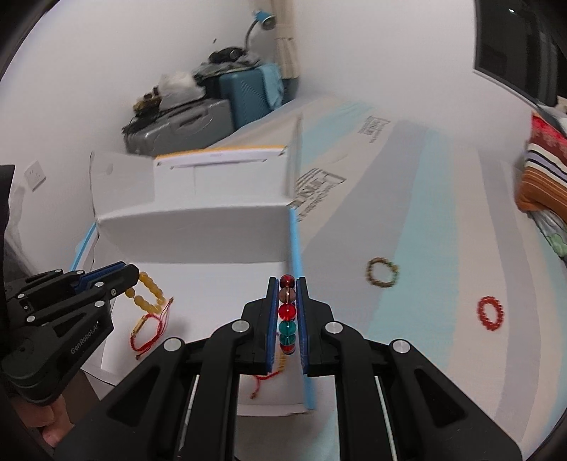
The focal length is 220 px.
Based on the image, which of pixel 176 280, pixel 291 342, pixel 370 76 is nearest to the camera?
pixel 291 342

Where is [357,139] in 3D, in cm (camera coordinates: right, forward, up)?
(26.1, 75.5, 34.8)

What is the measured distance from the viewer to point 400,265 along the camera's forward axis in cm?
35.0

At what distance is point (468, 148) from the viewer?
0.728 metres

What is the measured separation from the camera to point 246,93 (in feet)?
2.830

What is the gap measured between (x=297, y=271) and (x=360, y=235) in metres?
0.235

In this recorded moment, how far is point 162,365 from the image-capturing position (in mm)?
48

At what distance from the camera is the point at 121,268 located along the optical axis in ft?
0.447

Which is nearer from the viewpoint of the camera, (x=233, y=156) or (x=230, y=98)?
(x=233, y=156)

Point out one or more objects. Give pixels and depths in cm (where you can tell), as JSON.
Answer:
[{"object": "red cord bracelet", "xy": [149, 328]}, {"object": "multicolour bead bracelet", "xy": [287, 316]}, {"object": "brown bead bracelet", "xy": [382, 272]}, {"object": "red bead bracelet", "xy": [490, 313]}, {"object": "striped mattress", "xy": [425, 213], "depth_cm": 45.9}]

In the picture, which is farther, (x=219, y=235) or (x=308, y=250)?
(x=308, y=250)

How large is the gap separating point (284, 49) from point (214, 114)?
1.838 ft

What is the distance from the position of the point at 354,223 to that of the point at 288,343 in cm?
35.5

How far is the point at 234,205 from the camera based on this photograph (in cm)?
27.4

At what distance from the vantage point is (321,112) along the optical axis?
921 millimetres

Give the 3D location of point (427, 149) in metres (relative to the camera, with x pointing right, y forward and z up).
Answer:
(0.559, 0.713, 0.329)

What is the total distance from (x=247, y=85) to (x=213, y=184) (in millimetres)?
673

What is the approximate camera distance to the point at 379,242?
0.392 metres
